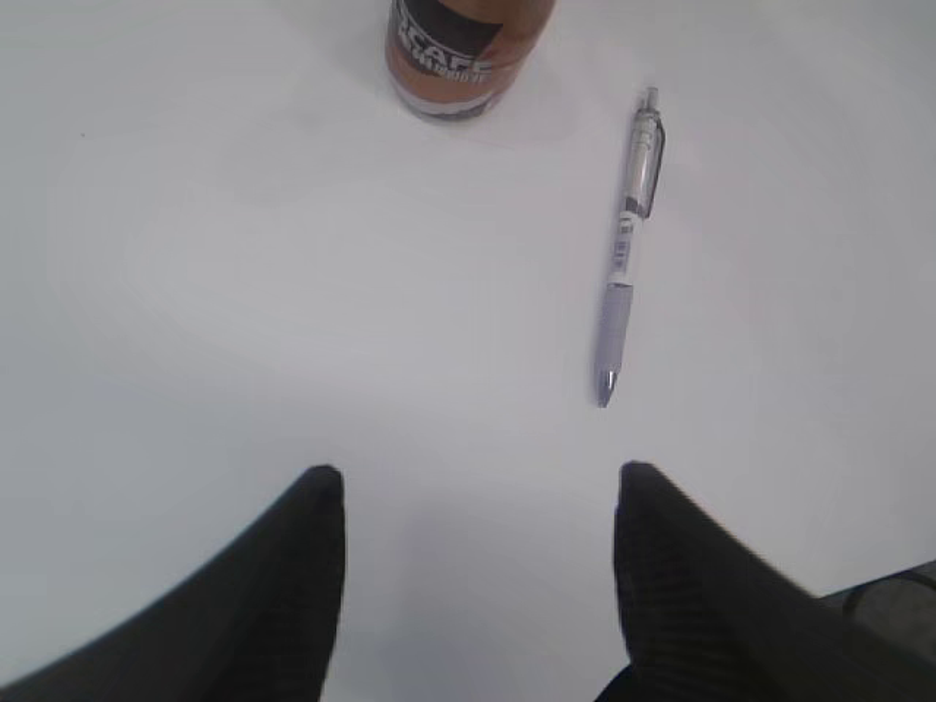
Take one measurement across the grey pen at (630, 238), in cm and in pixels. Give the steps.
True size ≈ 14.3 cm
Edges: (603, 407), (655, 89)
Size in the image = √((655 − 603)² + (407 − 89)²) = 322 px
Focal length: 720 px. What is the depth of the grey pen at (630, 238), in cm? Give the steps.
Distance from the camera = focal length × true size / size in the image = 720 × 14.3 / 322 = 32.0 cm
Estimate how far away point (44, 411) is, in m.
0.27
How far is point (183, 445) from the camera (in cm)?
27.4
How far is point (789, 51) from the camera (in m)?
0.34
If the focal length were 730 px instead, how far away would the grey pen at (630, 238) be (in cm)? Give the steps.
Distance from the camera = focal length × true size / size in the image = 730 × 14.3 / 322 = 32.4 cm
